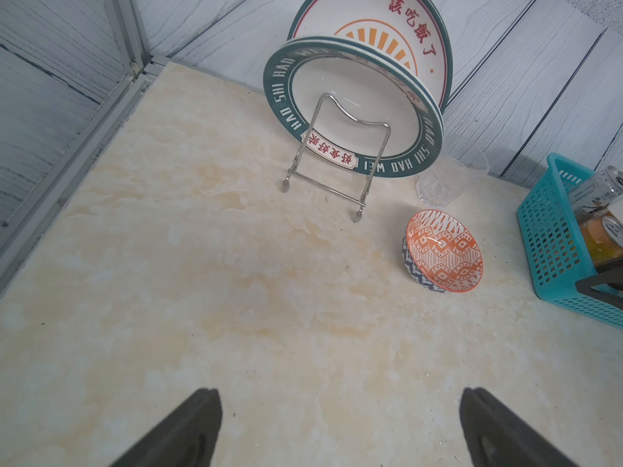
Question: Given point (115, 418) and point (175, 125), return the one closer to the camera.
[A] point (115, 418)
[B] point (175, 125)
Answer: [A]

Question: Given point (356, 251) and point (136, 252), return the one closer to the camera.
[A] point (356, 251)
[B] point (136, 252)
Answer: [B]

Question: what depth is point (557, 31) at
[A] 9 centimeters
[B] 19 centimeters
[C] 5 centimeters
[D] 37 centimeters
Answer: [D]

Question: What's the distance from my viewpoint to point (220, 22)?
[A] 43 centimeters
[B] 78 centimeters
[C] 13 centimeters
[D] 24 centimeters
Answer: [A]

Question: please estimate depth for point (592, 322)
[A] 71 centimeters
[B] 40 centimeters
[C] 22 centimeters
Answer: [B]

